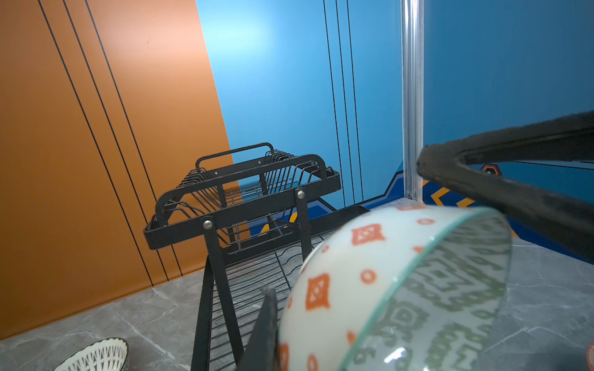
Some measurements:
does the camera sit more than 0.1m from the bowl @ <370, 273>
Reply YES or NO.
NO
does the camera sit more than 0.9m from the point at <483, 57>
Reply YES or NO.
NO
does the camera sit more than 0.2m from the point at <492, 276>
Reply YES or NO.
NO
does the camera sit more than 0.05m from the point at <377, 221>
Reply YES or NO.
YES
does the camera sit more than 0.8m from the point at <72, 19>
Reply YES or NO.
NO
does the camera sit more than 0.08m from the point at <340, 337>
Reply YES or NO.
NO
